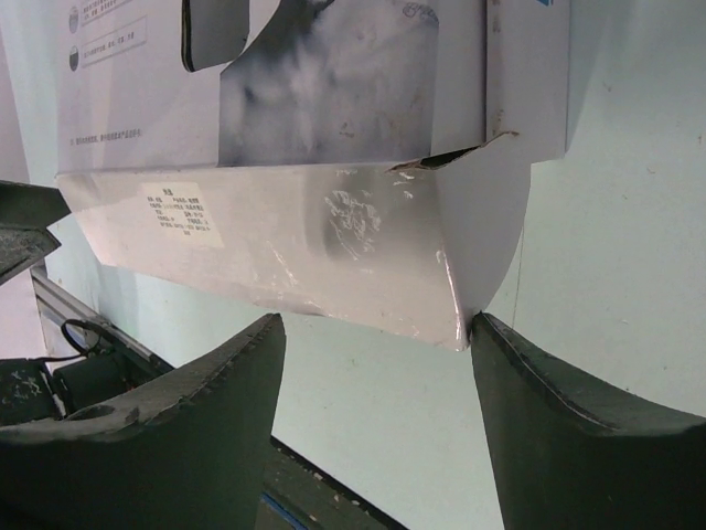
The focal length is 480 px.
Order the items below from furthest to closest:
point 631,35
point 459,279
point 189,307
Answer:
point 189,307, point 631,35, point 459,279

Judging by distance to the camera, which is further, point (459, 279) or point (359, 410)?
point (359, 410)

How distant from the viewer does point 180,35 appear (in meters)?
0.194

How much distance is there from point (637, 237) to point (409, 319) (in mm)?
99

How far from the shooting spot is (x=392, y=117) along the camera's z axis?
12.3 cm

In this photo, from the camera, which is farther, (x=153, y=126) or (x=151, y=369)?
(x=151, y=369)

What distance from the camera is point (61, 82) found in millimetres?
279

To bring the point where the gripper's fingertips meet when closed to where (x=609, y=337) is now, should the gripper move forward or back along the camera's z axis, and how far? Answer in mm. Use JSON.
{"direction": "forward", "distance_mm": 38}

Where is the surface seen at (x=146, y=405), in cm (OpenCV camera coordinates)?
(-3.3, 2.2, 7.6)

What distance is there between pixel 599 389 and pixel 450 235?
56 millimetres

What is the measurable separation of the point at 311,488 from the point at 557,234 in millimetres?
269

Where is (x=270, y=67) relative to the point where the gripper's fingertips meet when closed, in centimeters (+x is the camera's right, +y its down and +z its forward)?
(-3.4, -8.1, 0.5)

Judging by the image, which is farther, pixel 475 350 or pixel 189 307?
pixel 189 307

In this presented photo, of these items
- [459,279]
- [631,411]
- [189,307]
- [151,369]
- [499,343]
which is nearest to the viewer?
[631,411]

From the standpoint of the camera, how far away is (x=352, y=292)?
154 mm

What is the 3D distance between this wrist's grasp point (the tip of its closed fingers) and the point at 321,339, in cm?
16.9

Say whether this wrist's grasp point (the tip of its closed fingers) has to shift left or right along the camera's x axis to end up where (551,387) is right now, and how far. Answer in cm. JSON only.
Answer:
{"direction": "right", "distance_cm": 2.8}

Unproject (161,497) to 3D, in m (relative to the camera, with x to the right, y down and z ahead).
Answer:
(-0.026, 0.032, 0.066)

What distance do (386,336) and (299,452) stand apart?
0.146m

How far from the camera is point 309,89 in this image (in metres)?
0.143

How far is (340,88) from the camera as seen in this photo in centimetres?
13.4

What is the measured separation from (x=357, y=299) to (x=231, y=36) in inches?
4.05

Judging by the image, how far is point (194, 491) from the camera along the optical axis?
0.077 m

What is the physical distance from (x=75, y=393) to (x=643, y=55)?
21.51 inches

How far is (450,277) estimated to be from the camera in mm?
129

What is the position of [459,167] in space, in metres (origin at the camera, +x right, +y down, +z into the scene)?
(0.028, -0.026, 0.125)

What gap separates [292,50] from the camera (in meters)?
0.147
